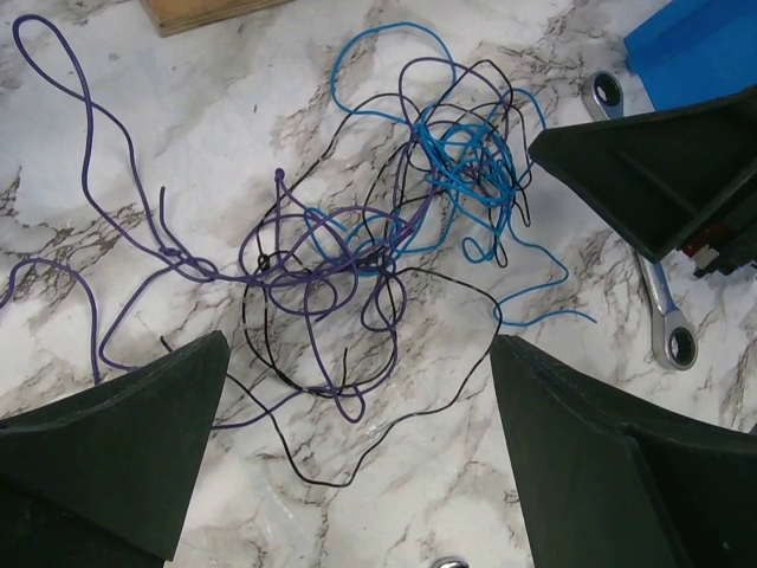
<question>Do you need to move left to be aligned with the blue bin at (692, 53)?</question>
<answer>no</answer>
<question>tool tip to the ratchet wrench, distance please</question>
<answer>Roughly 30.1 centimetres.</answer>
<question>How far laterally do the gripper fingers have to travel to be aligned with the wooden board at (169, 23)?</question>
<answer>For the wooden board: 10.2 centimetres left.</answer>
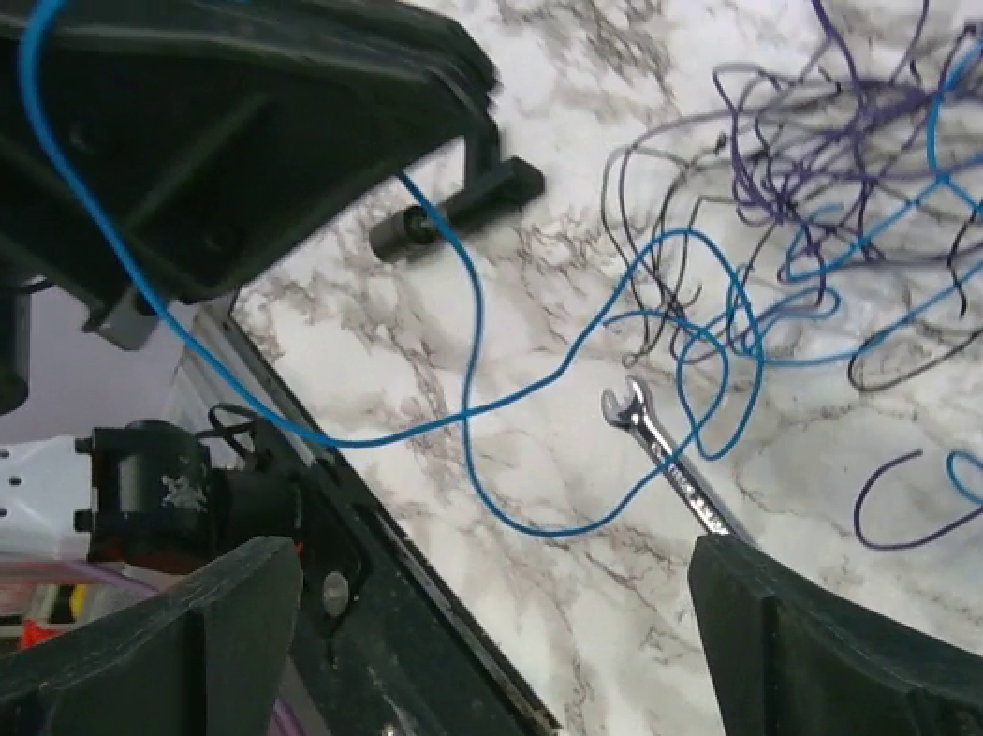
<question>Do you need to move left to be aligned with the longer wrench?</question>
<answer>no</answer>
